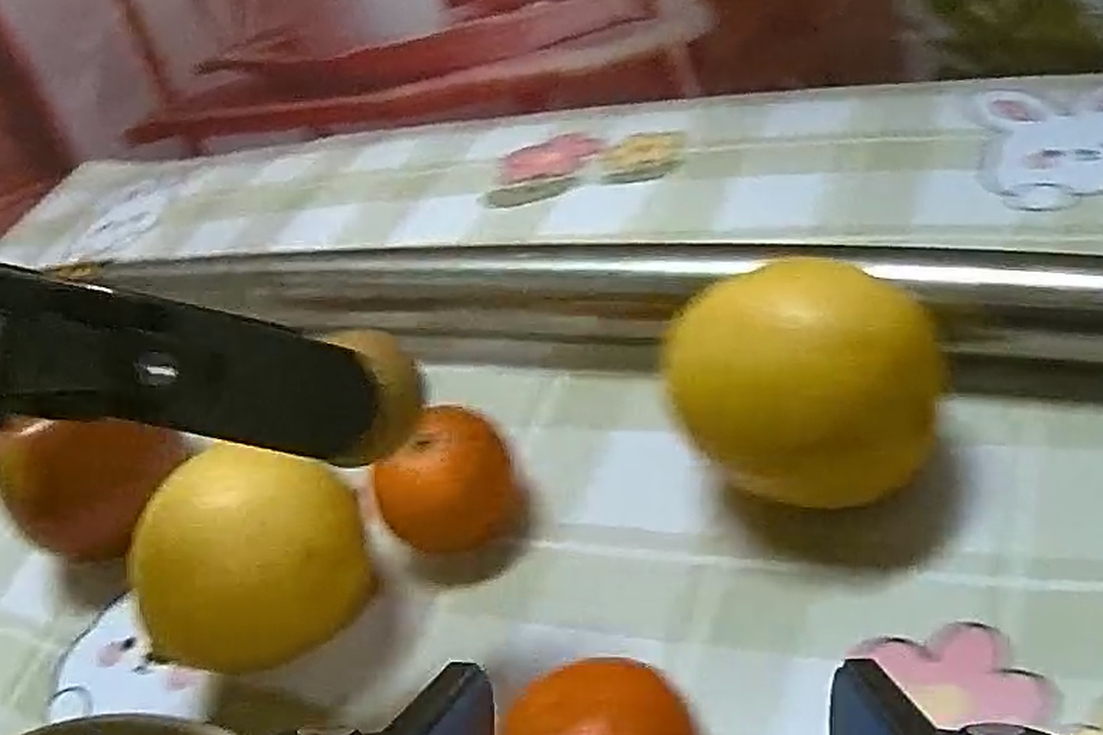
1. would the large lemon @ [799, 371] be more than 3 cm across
yes
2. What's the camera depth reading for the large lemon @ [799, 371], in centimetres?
20.9 cm
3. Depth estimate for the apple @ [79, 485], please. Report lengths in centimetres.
27.2 cm
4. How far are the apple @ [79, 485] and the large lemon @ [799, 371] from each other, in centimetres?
20.8 cm
